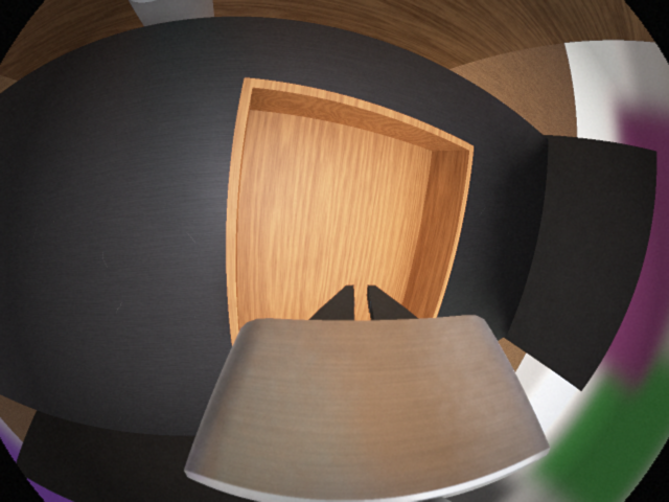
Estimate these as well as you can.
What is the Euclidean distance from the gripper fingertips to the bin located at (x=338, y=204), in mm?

Approx. 110 mm

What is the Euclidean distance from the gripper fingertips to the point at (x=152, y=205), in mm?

Approx. 187 mm

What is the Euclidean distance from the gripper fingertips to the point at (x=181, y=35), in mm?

Approx. 268 mm

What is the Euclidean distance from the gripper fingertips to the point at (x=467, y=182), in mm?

Approx. 163 mm

